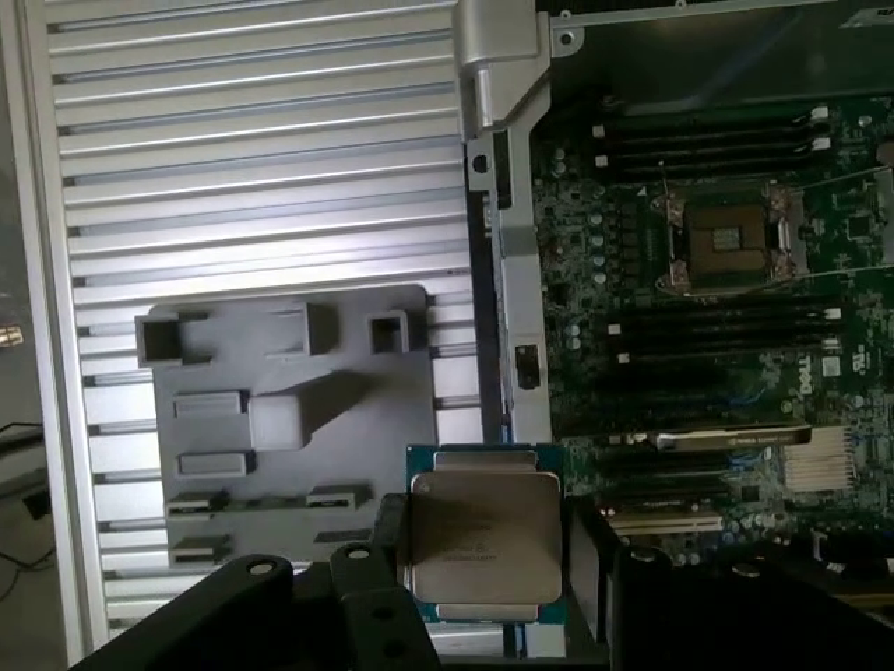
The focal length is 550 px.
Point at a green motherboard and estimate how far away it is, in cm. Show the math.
Position in the image: (718, 250)
Endpoints: (710, 113), (743, 543)
Span in the image = √((743 - 710)² + (543 - 113)²) = 431 px
Actual span ≈ 30.6 cm
Distance from the camera = focal length × actual span / span in the image = 550 × 30.6 / 431 = 39.0 cm
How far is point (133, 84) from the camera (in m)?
0.422
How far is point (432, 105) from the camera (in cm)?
40.6
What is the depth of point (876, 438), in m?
0.387
